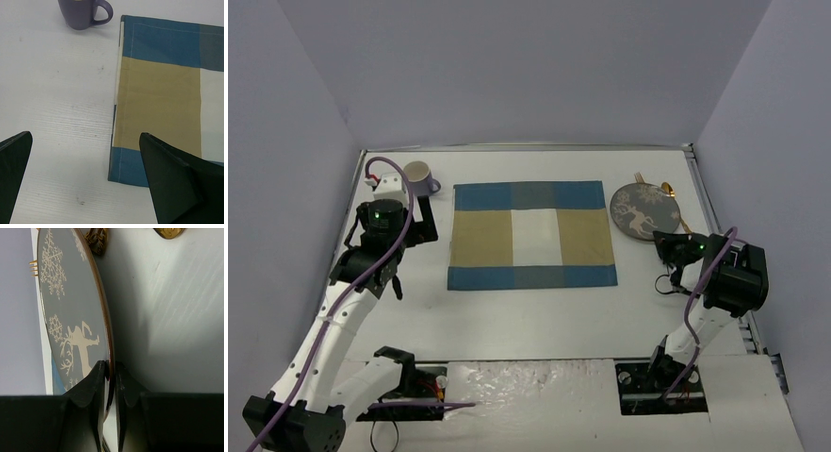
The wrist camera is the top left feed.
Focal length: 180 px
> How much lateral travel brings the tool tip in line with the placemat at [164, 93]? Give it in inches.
right 6.1 inches
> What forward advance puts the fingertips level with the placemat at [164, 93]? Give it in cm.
19.6 centimetres
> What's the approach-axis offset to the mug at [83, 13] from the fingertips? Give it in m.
0.281 metres
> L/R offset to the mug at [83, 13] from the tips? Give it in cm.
left 1.3 centimetres
